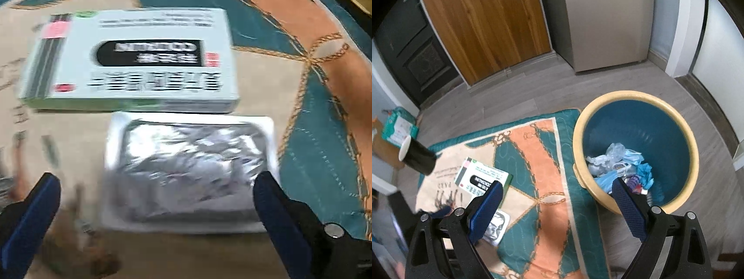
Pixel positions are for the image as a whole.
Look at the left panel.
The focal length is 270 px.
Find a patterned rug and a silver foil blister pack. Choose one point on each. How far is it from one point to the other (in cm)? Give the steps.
Patterned rug: pixel (326, 100), depth ≈ 15.8 cm
Silver foil blister pack: pixel (189, 172), depth ≈ 13.7 cm
Difference across the image ≈ 10.7 cm
Depth difference = 15.8 − 13.7 = 2.1 cm
Distance = √(difference across the image² + depth difference²) = √(10.7² + 2.1²) = 10.9 cm
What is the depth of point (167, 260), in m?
0.13
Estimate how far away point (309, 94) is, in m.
0.16
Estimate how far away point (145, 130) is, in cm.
15.1
